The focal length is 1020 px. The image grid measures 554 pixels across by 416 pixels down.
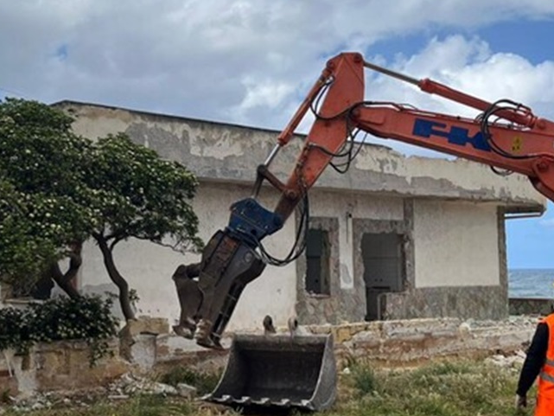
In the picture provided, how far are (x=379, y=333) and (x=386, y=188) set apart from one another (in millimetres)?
3241

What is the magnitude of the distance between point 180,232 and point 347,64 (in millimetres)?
3336

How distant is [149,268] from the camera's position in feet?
52.1

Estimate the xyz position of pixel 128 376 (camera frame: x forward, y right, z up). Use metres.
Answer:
(13.80, -2.00, -2.26)

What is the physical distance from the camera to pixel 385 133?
12.3m

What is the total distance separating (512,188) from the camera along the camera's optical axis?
21.9 metres

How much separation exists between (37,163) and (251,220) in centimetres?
289

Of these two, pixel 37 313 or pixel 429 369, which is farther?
pixel 429 369

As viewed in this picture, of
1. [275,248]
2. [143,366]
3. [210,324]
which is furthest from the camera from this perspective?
[275,248]

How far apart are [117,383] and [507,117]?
605 cm

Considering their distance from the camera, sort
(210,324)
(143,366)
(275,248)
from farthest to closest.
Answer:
(275,248) > (143,366) > (210,324)

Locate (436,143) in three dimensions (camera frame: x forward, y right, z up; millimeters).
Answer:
(12229, 1878, 772)

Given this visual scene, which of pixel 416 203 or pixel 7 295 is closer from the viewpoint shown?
pixel 7 295

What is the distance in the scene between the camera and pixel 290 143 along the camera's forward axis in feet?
58.7

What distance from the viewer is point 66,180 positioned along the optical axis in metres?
12.7

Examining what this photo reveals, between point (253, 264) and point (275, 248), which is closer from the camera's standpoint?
point (253, 264)

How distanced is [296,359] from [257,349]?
0.49 meters

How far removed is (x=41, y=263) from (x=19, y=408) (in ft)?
5.79

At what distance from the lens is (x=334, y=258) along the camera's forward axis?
745 inches

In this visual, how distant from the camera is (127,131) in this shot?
15.1 metres

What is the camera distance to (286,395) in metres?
12.7

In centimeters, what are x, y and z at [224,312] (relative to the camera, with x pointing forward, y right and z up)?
(1156, -60, -117)

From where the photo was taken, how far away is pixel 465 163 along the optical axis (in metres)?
21.0
